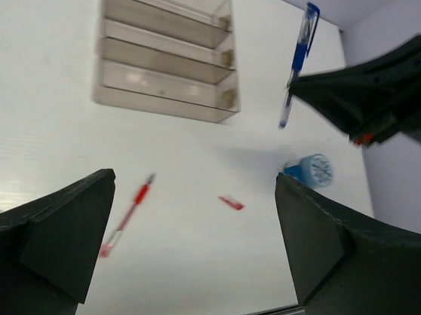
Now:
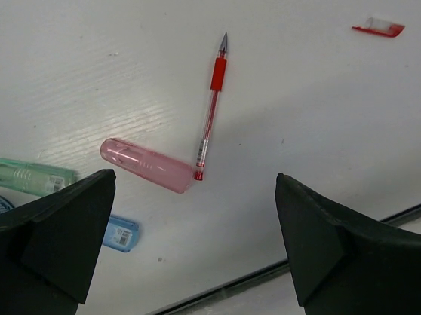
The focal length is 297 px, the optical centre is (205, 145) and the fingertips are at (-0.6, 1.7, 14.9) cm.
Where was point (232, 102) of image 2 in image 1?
[144, 213]
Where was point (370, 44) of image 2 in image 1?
[226, 209]
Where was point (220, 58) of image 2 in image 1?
[146, 185]
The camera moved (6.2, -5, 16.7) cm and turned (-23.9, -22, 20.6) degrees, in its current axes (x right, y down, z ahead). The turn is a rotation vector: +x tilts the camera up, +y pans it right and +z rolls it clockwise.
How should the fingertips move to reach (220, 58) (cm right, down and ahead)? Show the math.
Same point in image 1: (146, 185)
Lens distortion: small
Corrected for the turn = (146, 185) rotated by (23.9, 22, -20.6) degrees = (256, 57)
Parallax in x = 256 - 220 = 36 px
Pixels from centre = 256 - 205 = 51 px
Depth = (focal length * move right - pixels from centre * move ahead) / parallax = (297 * 6.2 - 51 * 16.7) / 36 = (1841.4 - 851.7) / 36 = 989.7 / 36 = 27.5 cm
Right of the camera = (x - centre x) * depth / focal length = (220 - 205) * 27.5 / 297 = 1.4 cm
Down from the camera = (y - centre y) * depth / focal length = (58 - 145) * 27.5 / 297 = -8.1 cm
Offset = (right, down, depth) - fingertips = (1.4, -8.1, 27.5) - (-0.6, 1.7, 14.9) = (2.0, -9.8, 12.6) cm
If I closed now, would that point be between the fingertips? no
